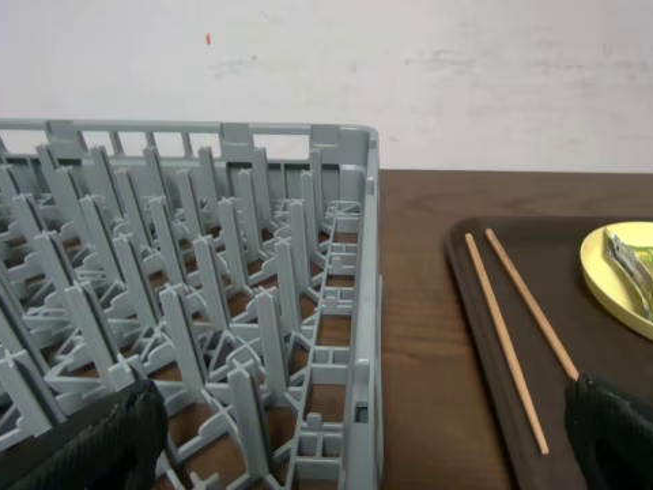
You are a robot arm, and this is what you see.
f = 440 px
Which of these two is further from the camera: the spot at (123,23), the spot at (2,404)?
spot at (123,23)
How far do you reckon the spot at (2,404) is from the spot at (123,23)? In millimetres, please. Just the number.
437
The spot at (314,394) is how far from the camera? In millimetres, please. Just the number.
292
